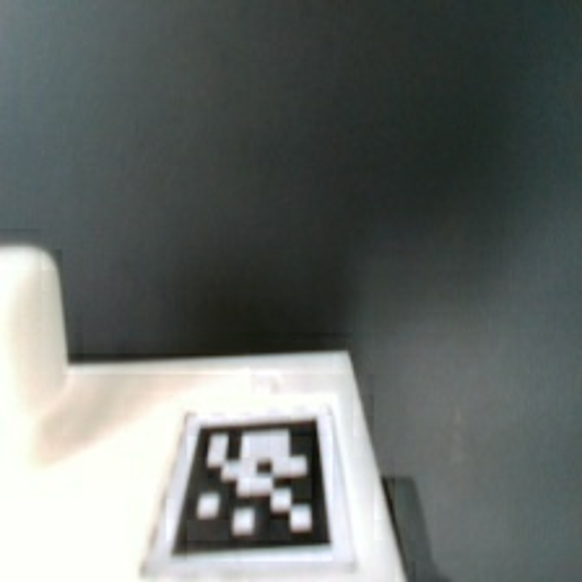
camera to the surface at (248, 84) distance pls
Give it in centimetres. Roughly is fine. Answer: 9 centimeters or so.
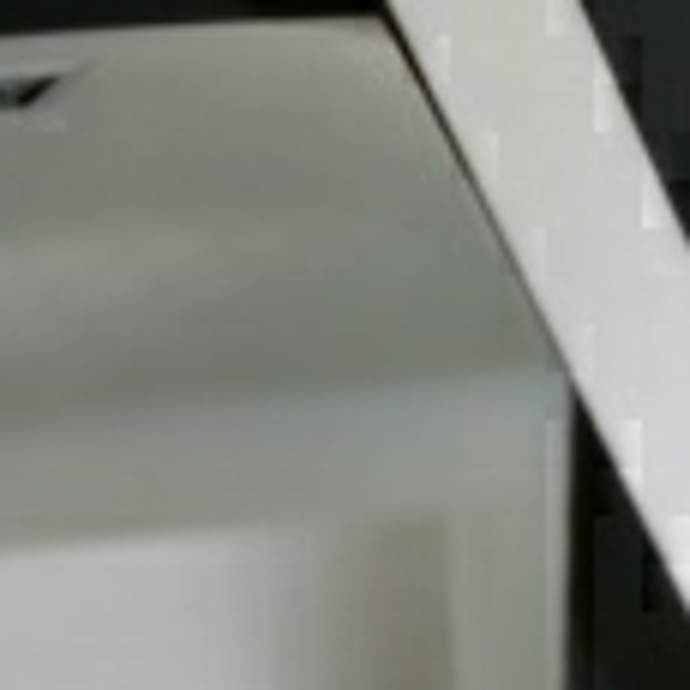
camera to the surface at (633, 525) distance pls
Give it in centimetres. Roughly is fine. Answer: 18 centimeters or so.
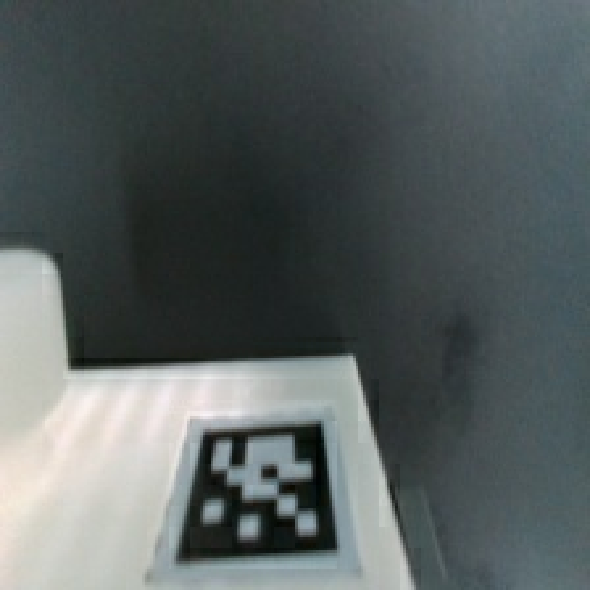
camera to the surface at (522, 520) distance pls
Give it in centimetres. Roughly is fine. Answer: 9 centimeters or so.
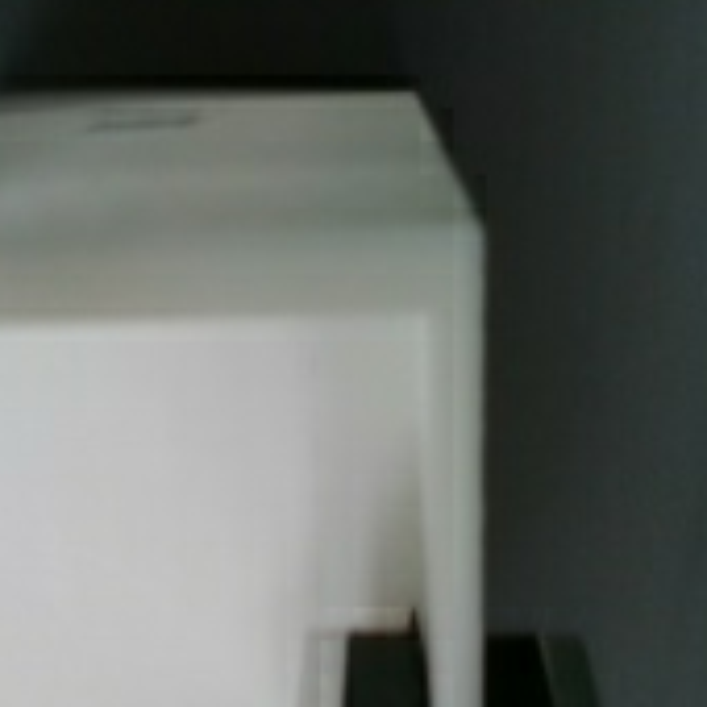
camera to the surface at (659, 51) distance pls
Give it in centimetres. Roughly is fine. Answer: 17 centimeters or so.
